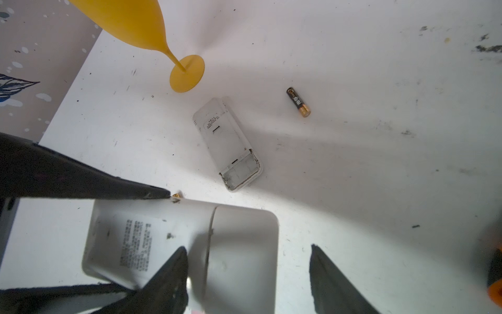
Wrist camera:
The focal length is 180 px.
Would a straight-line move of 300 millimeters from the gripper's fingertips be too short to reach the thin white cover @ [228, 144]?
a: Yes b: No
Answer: b: No
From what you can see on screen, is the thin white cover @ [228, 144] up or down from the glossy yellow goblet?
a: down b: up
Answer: a: down
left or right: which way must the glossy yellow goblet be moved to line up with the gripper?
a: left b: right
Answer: b: right
